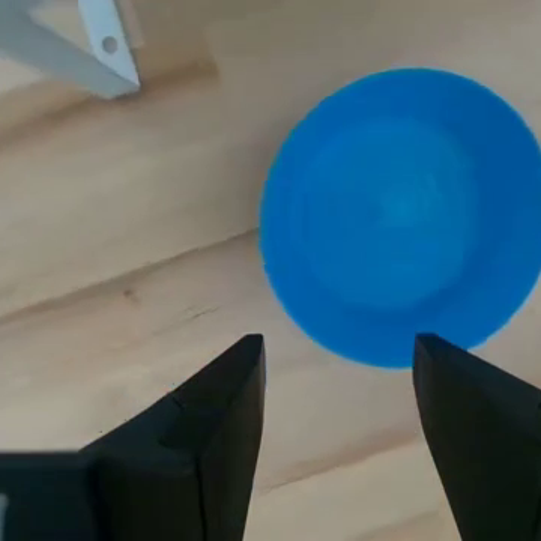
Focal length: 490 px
From the wrist camera, does the bright blue mini bowl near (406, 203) show up left or right of the gripper? Answer: right
What is the forward (approach-axis) distance from the jaw tips to the bright blue mini bowl in centimetres? Round it. Answer: 14
